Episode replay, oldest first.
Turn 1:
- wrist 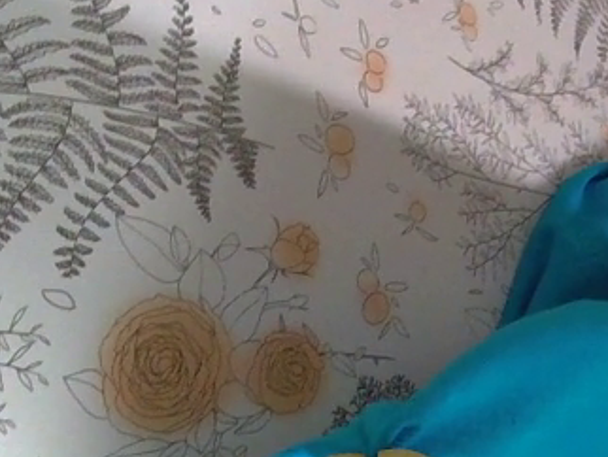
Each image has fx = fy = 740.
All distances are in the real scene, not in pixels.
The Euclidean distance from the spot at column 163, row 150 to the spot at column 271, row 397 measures 8.3 cm.
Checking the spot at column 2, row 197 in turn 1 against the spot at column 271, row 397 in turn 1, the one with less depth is the spot at column 2, row 197 in turn 1.
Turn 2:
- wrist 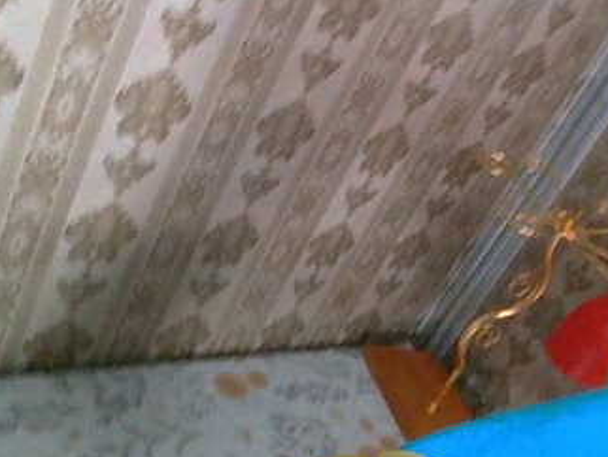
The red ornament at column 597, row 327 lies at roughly 80.4 cm from the camera.
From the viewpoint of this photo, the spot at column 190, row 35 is 59.4 cm away.
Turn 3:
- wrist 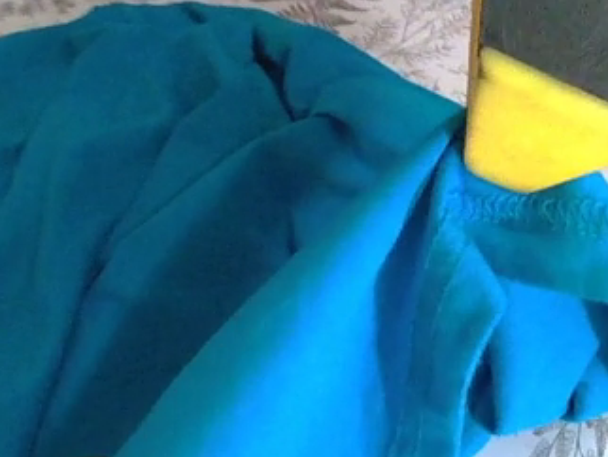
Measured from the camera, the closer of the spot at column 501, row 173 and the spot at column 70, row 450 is the spot at column 501, row 173.
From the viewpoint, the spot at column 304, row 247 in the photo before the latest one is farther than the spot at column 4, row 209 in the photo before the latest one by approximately 22.8 cm.
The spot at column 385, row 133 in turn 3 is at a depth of 32.5 cm.
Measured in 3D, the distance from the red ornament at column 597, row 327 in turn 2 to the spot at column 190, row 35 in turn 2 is 54.1 cm.
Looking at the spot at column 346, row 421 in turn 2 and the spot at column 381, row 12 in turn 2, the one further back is the spot at column 346, row 421 in turn 2.
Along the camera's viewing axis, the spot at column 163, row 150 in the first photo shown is 22.3 cm out.
